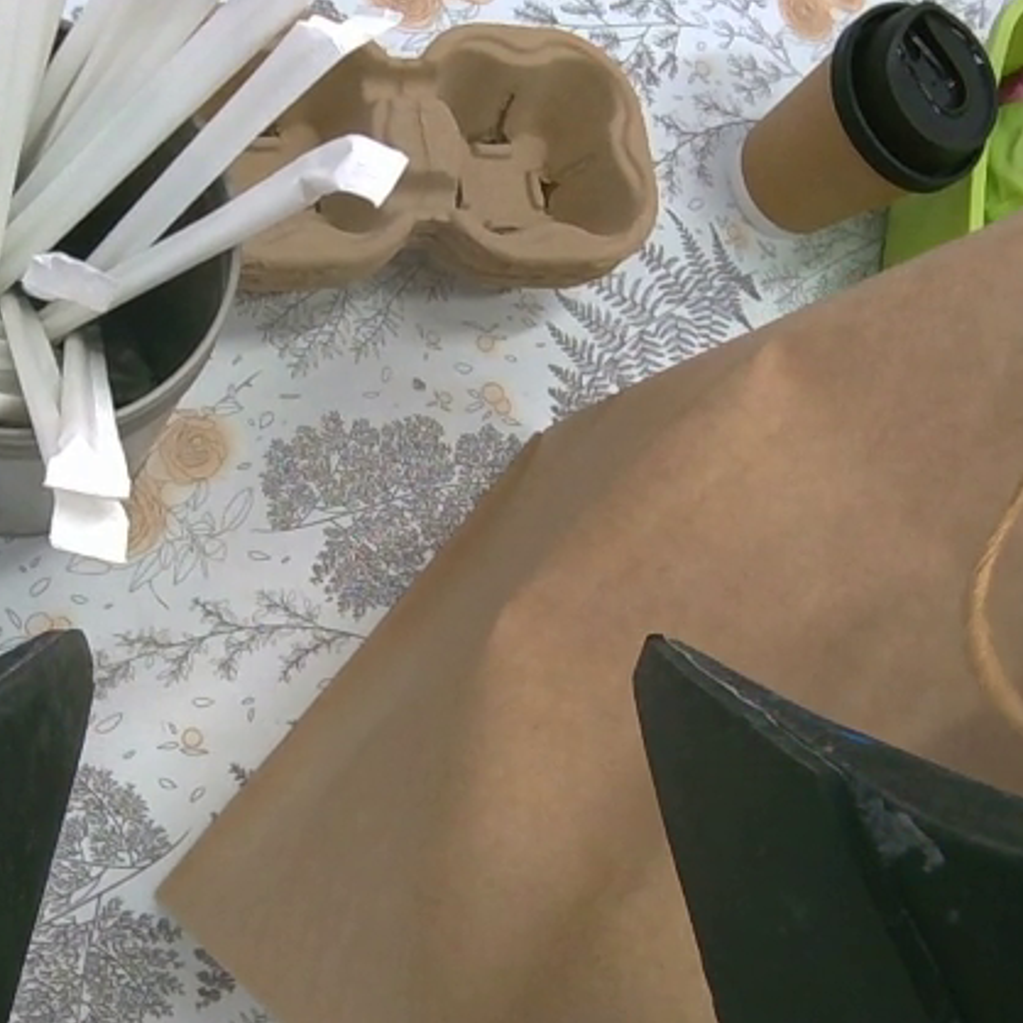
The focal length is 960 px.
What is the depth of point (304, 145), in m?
0.40
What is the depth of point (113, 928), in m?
0.35
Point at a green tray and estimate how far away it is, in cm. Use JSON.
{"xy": [921, 221], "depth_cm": 50.1}
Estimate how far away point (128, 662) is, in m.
0.37
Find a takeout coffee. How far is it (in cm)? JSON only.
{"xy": [889, 118], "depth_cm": 42.0}
